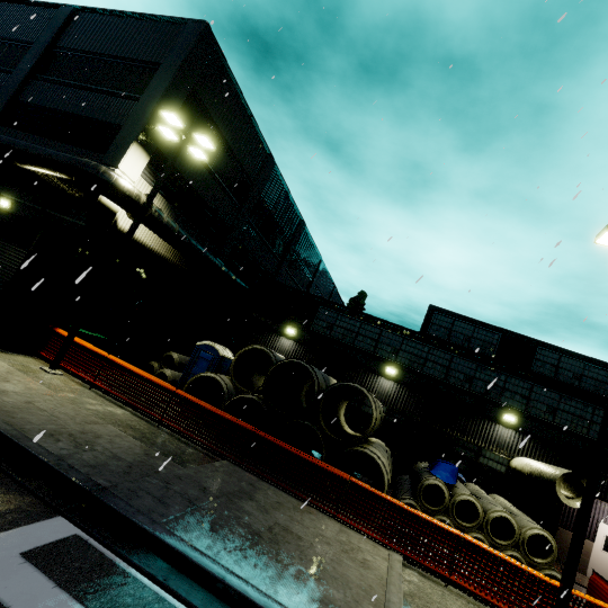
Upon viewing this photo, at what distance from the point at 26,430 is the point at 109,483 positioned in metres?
2.19

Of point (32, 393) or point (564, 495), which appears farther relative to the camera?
point (564, 495)

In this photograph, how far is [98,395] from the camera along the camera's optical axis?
1220 centimetres

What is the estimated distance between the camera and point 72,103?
16.6 m

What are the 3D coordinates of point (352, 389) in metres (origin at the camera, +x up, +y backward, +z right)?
(-3.21, -13.39, 1.89)

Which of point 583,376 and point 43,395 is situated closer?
point 43,395

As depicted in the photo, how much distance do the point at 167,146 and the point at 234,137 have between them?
478 cm

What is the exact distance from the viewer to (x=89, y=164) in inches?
516

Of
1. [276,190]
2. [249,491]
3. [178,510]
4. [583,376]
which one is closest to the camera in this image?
[178,510]

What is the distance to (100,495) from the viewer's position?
596cm

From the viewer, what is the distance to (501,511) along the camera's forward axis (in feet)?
36.2

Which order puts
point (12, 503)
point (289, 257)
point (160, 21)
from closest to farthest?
point (12, 503) → point (160, 21) → point (289, 257)

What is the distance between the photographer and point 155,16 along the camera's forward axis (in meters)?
16.7

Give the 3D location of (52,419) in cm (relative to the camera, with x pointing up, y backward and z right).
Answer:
(-259, -830, -556)

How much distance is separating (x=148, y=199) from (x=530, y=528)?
673 inches

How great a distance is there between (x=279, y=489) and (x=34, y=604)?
6.63 meters

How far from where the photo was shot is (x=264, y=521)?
7494 millimetres

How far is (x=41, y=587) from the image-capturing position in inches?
165

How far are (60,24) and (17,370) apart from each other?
1753 cm

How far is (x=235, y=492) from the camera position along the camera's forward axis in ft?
27.7

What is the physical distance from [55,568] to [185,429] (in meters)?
6.71

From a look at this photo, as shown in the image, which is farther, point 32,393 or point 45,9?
point 45,9

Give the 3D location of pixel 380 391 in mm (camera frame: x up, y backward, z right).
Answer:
(-4583, -18523, 4035)
